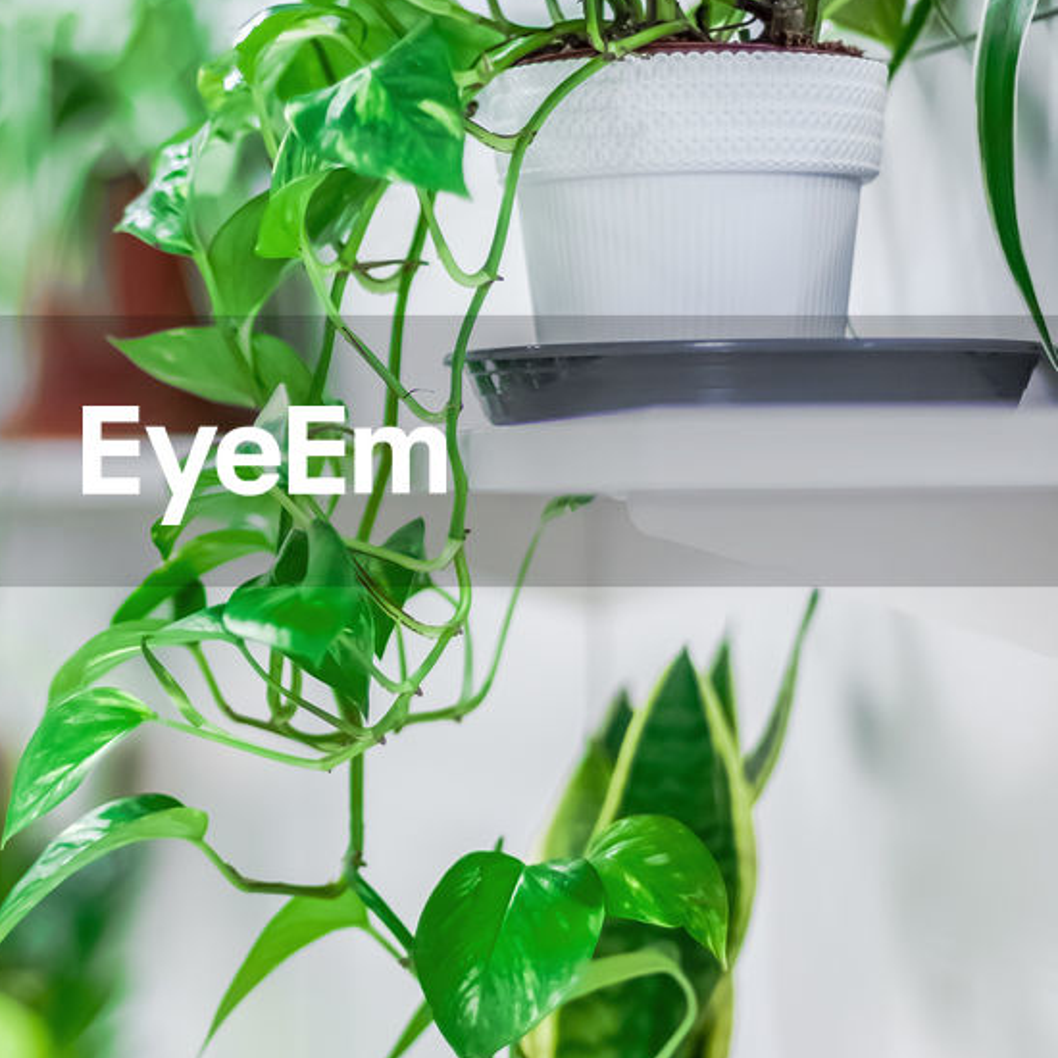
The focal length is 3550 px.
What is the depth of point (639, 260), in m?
1.091
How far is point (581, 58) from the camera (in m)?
1.091
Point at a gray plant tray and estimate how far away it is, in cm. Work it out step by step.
Position in the image: (743, 377)
Edge pixels: (472, 377), (1033, 368)
Apparent size = sqrt((1033 - 472)^2 + (377 - 368)^2) = 561 px
True size: about 16.4 cm
Depth = focal length * true size / apparent size = 3550 * 16.4 / 561 = 103.8 cm
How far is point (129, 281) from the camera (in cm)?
182.2
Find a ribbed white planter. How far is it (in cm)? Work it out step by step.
Position in the image: (695, 189)
Edge pixels: (522, 220), (876, 160)
Apparent size = sqrt((876 - 522)^2 + (220 - 160)^2) = 359 px
True size: about 11.0 cm
Depth = focal length * true size / apparent size = 3550 * 11.0 / 359 = 108.8 cm
